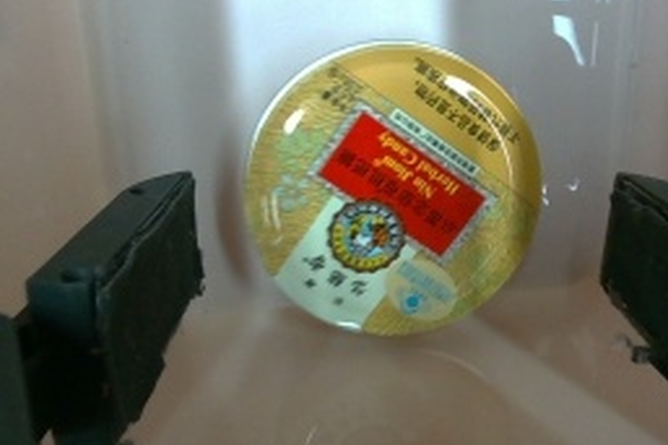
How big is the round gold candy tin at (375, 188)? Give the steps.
True span ≈ 6.8 cm
Edge pixels: (245, 188), (539, 188)
Apparent span = 539 - 245 = 294 px
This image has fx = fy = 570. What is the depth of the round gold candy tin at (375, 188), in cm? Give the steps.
Distance = focal length · true span / apparent span = 570 · 6.8 / 294 = 13.2 cm
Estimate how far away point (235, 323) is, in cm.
15.0
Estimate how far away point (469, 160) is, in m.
0.128
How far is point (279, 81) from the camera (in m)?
0.148
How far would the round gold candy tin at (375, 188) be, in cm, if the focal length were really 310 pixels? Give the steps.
Distance = focal length · true span / apparent span = 310 · 6.8 / 294 = 7.2 cm
